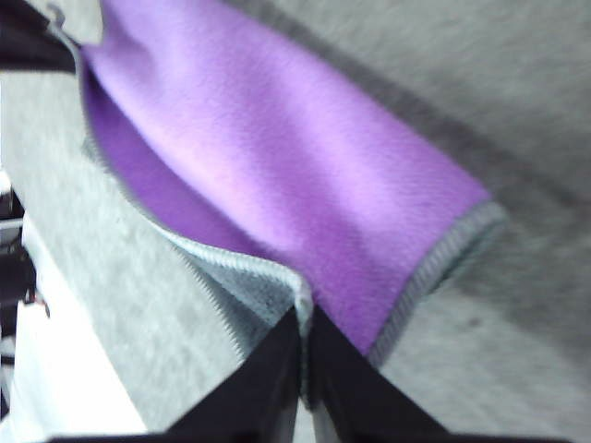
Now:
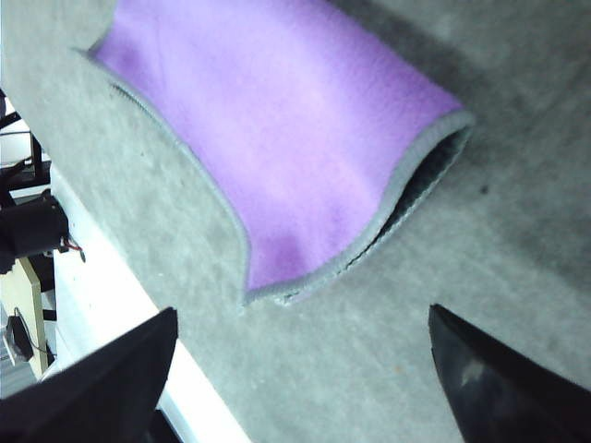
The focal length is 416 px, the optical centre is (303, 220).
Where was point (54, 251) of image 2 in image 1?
[19, 301]
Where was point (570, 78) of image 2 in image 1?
[567, 225]
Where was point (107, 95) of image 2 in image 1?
[87, 157]
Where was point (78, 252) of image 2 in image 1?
[44, 307]
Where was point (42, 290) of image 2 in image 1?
[3, 334]
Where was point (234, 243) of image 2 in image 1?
[206, 328]
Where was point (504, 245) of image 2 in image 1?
[495, 384]
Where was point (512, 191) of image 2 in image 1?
[505, 329]
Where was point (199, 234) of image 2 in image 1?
[169, 312]
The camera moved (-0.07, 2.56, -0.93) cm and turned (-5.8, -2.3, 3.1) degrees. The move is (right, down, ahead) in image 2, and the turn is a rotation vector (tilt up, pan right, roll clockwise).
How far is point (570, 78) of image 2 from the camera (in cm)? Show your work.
Match in image 1: (567, 225)
Lens distortion: small
With the camera's turn undone = (567, 225) rotated by (5.8, 2.3, -3.1) degrees = (591, 167)
Disparity in y = 167 − 78 = 89 px
Pixels from centre = 167 − 220 = -53 px
Depth = (focal length × move down − pixels from centre × move ahead) / disparity = (416 × 2.56 − (-53) × (-0.93)) / 89 = (1064.96 − 49.29) / 89 = 1015.67 / 89 = 11.4 cm
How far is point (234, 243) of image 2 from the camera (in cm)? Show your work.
Match in image 1: (206, 328)
Lens distortion: small
With the camera's turn undone = (206, 328) rotated by (5.8, 2.3, -3.1) degrees = (230, 288)
Disparity in y = 288 − 243 = 45 px
Pixels from centre = 288 − 220 = 68 px
Depth = (focal length × move down − pixels from centre × move ahead) / disparity = (416 × 2.56 − 68 × (-0.93)) / 45 = (1064.96 − (-63.24)) / 45 = 1128.2 / 45 = 25.1 cm
